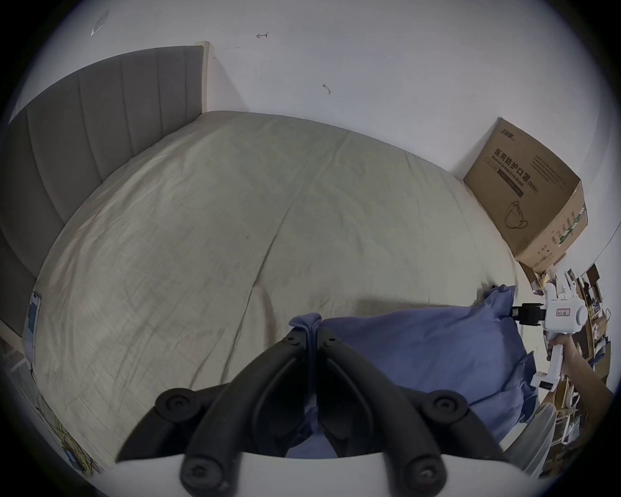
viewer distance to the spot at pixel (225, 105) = 0.695 m
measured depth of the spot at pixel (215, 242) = 0.252 m
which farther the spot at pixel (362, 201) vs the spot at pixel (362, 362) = the spot at pixel (362, 201)
